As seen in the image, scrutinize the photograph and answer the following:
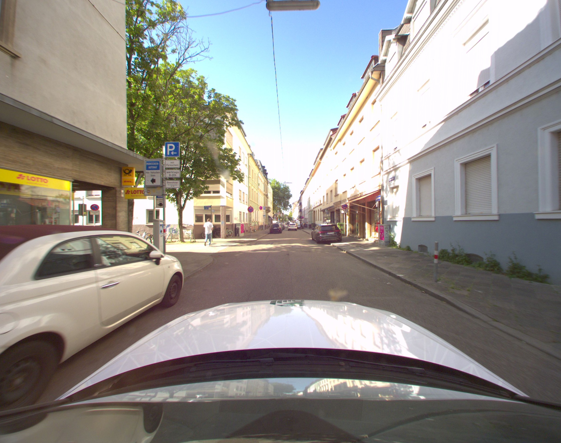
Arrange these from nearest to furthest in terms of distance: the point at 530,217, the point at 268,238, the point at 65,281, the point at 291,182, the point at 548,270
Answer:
the point at 65,281
the point at 548,270
the point at 530,217
the point at 268,238
the point at 291,182

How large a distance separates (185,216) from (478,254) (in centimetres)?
2023

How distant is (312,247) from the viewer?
1268 cm

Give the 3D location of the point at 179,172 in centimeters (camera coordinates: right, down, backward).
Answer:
(-296, -132, -591)

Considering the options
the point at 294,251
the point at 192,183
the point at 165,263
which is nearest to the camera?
the point at 165,263

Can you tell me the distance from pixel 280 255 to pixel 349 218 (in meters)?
12.5

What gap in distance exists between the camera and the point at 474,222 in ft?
21.5

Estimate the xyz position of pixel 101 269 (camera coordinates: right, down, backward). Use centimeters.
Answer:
(-215, 57, -246)

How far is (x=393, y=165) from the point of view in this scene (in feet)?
37.2

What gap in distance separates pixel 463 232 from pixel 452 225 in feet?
1.73

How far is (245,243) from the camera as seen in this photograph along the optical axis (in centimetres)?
1583

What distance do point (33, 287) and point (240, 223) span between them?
21524 mm

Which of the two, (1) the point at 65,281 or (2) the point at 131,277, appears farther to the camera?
(2) the point at 131,277

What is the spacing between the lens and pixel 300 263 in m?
7.61

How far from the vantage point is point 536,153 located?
16.0ft

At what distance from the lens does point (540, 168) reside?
4845 millimetres

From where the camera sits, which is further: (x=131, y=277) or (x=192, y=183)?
(x=192, y=183)

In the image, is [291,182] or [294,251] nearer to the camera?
[294,251]

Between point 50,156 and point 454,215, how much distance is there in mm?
11974

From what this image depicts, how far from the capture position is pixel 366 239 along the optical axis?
1556 centimetres

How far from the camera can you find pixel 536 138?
16.1ft

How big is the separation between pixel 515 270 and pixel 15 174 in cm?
1192

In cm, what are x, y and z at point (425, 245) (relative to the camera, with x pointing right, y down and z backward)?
(606, 107, -903)
